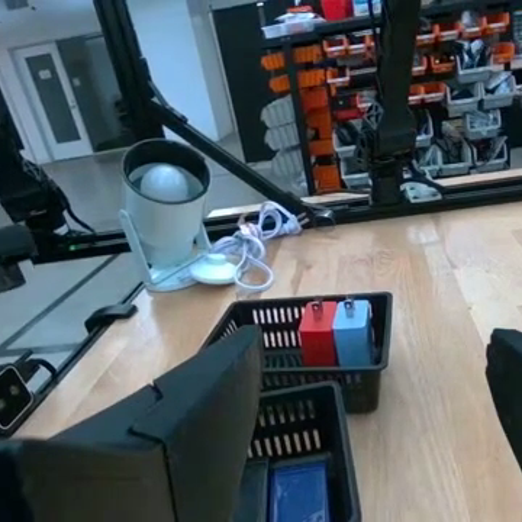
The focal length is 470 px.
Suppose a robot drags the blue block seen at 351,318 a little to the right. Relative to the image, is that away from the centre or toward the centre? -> away from the centre
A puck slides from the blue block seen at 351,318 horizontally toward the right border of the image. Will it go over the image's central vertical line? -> no
